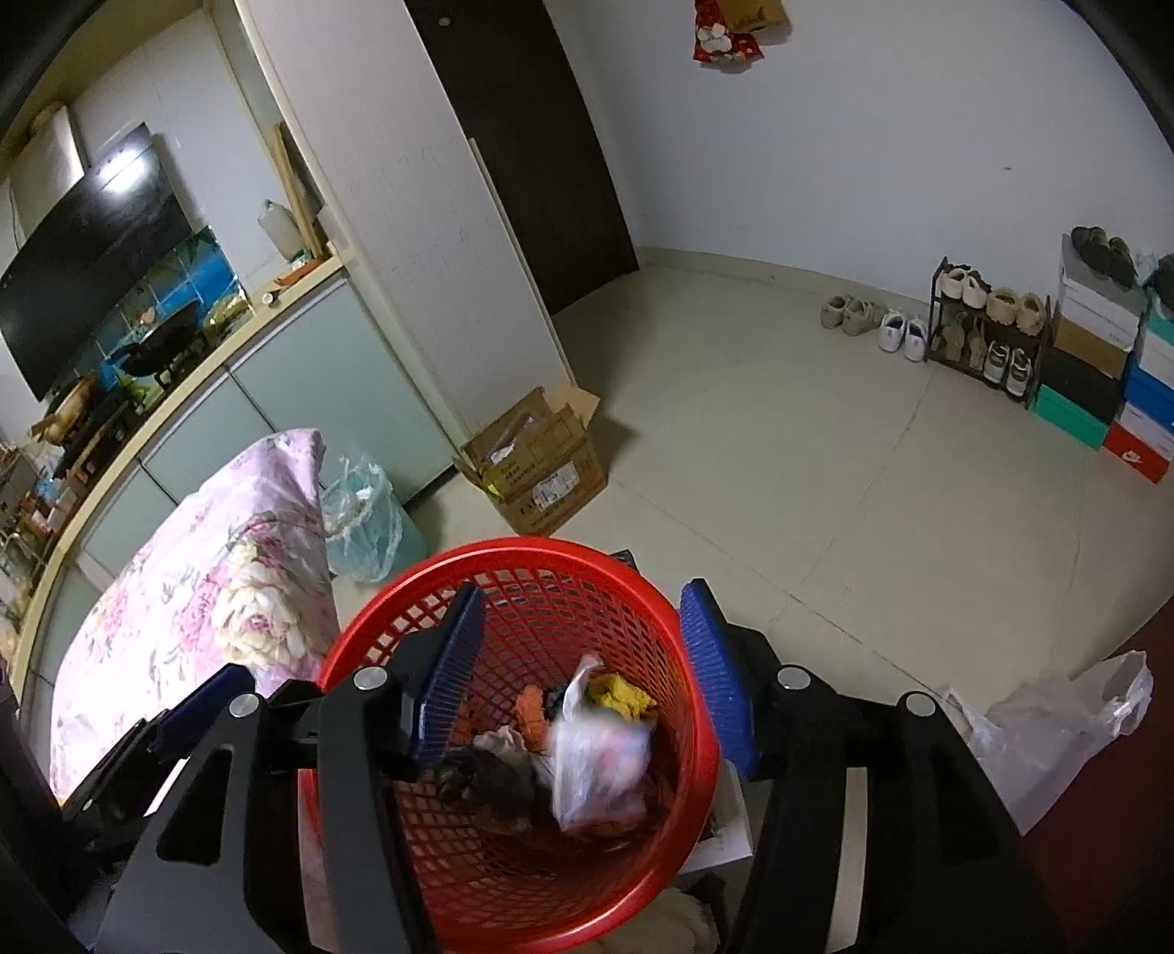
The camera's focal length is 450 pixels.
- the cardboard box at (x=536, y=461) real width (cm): 31
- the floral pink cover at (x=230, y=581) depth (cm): 26
